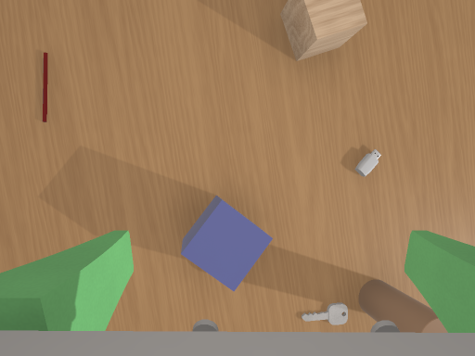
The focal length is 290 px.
> Distance from the jaw tips to the cylinder along the approach axis? Report lengths in millimeters. Reply in plain English.
87 mm ahead.
> Figure out whether the key lies left or right of the hand. Reply in plain English.
Right!
> Which side would I find the plug on relative to my fingers, left or right? Reply in plain English.
The plug? right.
> Vertical offset of the cylinder w.r.t. gripper axis, tool frame. Report lengths in millimeters. Reply in plain English.
I'd say 101 mm down.
> In gripper terms, how much left/right and up/down until the tool tip points at the cube at (321, 24)? Report lengths in millimeters. Reply in plain English.
Go 47 mm right and 103 mm up.
> Looking at this photo, what's the depth of the key? Report lengths in millimeters. Reply in plain English.
I'd say 258 mm.
> Left or right: which way must the jaws travel to line up with the spot at pixel (452, 61)? Reply in plain English.
Hmm, right.
